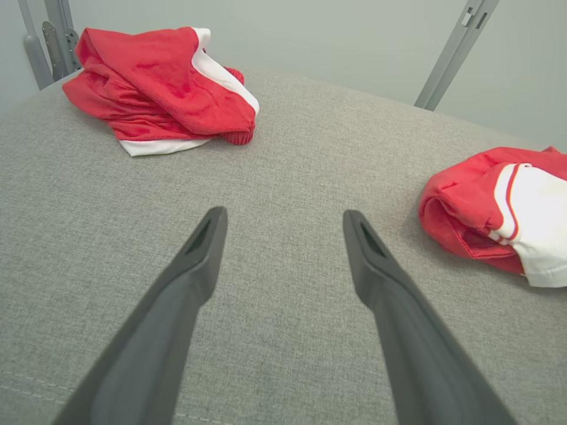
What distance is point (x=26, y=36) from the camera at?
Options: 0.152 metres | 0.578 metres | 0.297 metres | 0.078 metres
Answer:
0.578 metres
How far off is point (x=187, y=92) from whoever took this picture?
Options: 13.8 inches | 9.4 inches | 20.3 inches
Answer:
9.4 inches
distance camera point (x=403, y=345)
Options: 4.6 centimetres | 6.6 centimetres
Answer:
6.6 centimetres
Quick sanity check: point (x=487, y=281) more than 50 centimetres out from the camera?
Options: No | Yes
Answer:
No
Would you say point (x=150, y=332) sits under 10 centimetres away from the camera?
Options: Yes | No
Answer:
Yes
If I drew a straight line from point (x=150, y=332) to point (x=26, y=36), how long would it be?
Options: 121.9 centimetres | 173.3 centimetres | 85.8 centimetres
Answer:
85.8 centimetres
